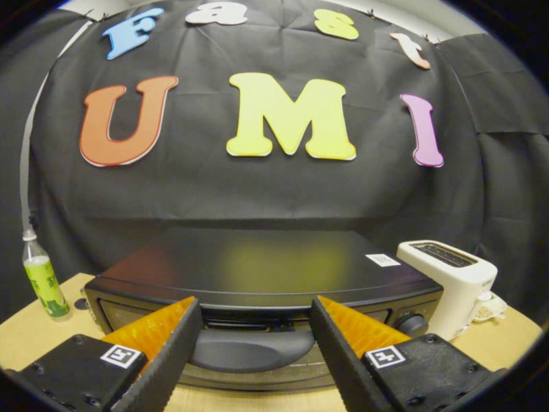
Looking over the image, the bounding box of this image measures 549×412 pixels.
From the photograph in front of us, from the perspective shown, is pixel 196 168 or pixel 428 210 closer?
pixel 196 168

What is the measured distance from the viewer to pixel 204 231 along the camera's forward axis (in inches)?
12.40

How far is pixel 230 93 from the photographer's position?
524mm

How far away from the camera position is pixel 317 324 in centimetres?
11.8

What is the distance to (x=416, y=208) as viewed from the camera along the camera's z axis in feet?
1.946

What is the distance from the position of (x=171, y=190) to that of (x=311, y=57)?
25.44 inches

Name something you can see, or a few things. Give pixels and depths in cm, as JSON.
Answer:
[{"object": "door handle", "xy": [252, 350], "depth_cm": 10.4}, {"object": "oven", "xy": [263, 266], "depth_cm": 20.2}]

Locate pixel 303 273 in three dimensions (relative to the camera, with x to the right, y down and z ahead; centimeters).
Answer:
(2.6, 6.8, 18.9)

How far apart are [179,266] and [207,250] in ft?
0.168

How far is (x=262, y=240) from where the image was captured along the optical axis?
286mm

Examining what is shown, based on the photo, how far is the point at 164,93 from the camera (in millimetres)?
485

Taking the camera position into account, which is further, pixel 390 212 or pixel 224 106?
pixel 390 212

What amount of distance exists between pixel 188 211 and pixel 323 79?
1.930 ft

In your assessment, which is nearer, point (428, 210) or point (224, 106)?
point (224, 106)

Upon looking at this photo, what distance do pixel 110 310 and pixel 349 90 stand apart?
787 millimetres

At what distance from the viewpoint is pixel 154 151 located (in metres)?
0.476

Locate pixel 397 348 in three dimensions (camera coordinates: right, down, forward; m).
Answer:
(0.053, 0.065, 0.063)

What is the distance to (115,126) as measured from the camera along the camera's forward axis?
0.456m
